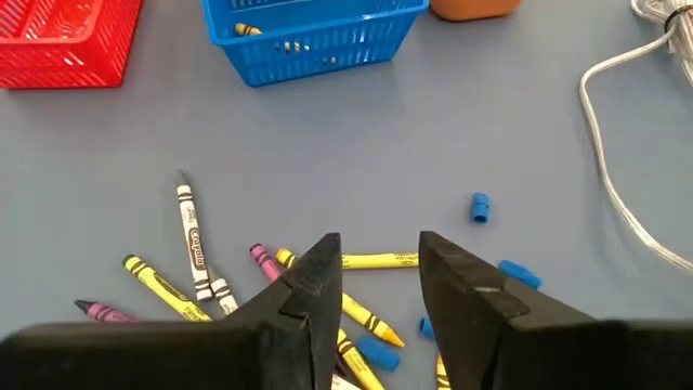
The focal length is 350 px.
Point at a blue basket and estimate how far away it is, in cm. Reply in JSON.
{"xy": [326, 36], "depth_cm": 24.3}
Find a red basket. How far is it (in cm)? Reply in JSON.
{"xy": [41, 52], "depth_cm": 22.6}
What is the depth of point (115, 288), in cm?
21.1
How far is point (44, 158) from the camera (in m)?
0.25
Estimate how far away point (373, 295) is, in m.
0.22
